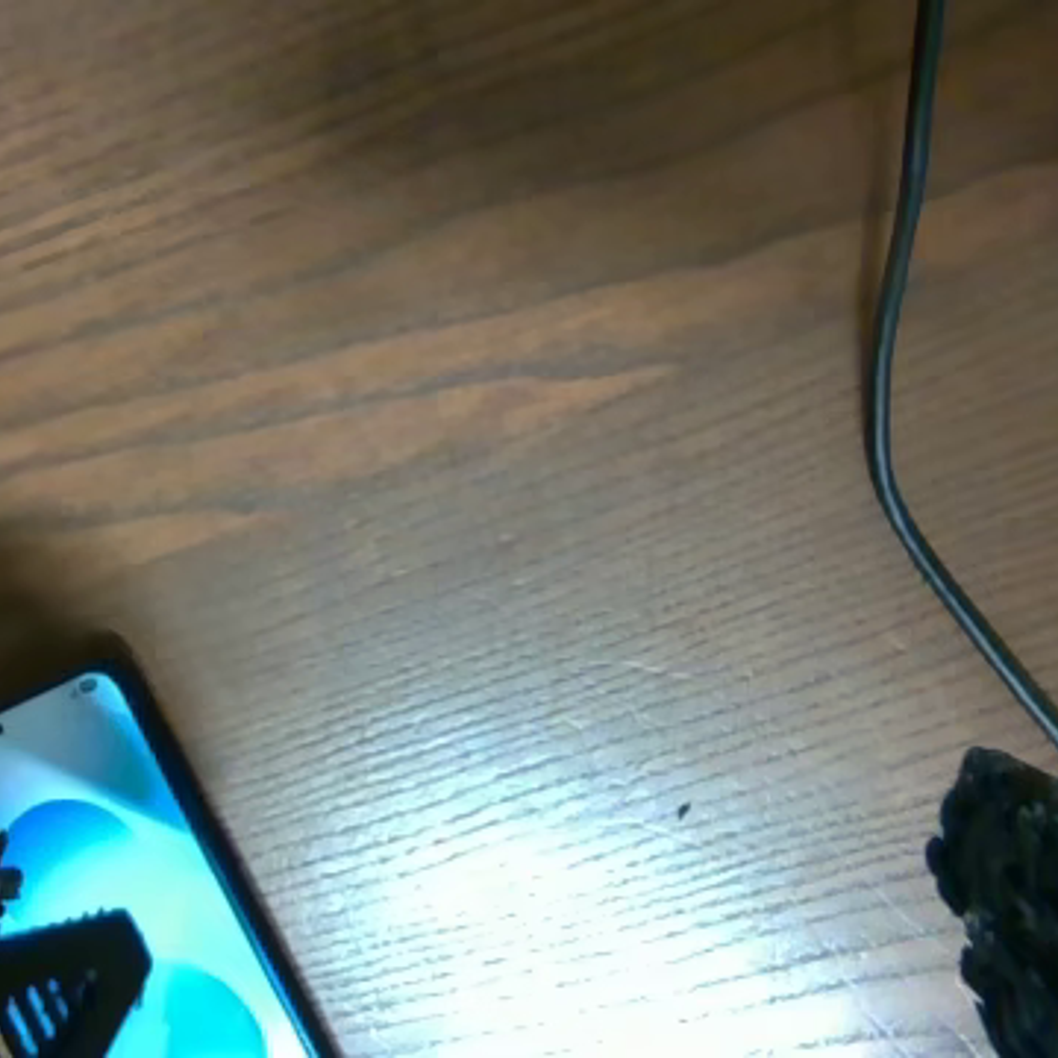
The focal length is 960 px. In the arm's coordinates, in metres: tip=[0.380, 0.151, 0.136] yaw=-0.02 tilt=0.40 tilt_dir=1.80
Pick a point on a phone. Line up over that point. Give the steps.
Phone: at (63, 774)
Spot straight below the gripper: (490, 639)
Gap right in the picture ≈ -0.108 m
Gap up in the picture ≈ -0.036 m
Picture right, in the arm's axes = (cos(yaw), sin(yaw)) = (cos(-0.02), sin(-0.02)) = (1.000, -0.020)
Picture up, in the arm's axes = (-sin(yaw), cos(yaw)) = (0.020, 1.000)
Move = gap right · picture right + gap up · picture up = -0.108 · (1.000, -0.020) + (-0.036) · (0.020, 1.000) = (-0.109, -0.034) m
Target = tip + move = (0.380, 0.151) + (-0.109, -0.034) = (0.271, 0.117) m
Distance to move = √((-0.109)² + (-0.034)²) = 0.114 m
Lined up to begin with (within 0.02 m)? 0.114 ≥ 0.02, so no
